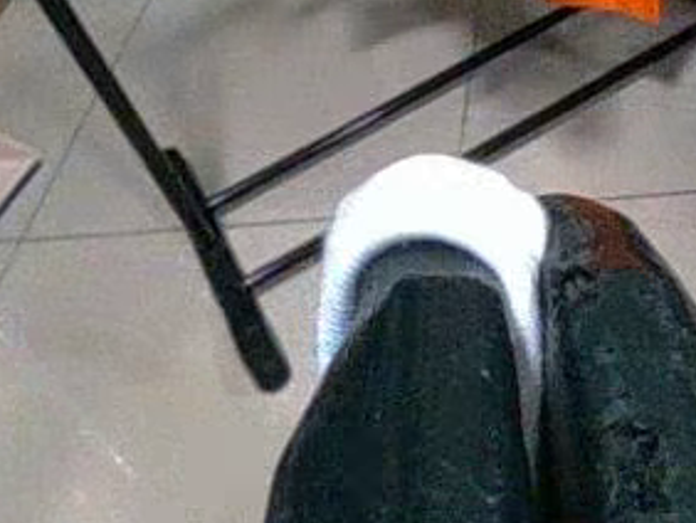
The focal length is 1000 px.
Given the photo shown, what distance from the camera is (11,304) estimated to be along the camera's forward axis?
1163mm

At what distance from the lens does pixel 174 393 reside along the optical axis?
101.0 centimetres

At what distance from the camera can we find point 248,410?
969 millimetres

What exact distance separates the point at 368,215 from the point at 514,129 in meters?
0.999

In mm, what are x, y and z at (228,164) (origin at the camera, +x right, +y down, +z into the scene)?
(-139, -116, 1182)

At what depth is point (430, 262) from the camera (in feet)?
0.254

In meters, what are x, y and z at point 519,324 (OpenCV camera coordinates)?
(0.013, 0.005, 0.077)

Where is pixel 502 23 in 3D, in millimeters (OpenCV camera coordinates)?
(188, -289, 1182)

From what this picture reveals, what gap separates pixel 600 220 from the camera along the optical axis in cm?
8.9

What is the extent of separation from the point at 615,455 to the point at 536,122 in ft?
3.358

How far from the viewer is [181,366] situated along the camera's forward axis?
3.364 feet

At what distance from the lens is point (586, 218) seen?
89 mm

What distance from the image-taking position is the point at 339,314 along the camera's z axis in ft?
0.258

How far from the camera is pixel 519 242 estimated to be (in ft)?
0.264
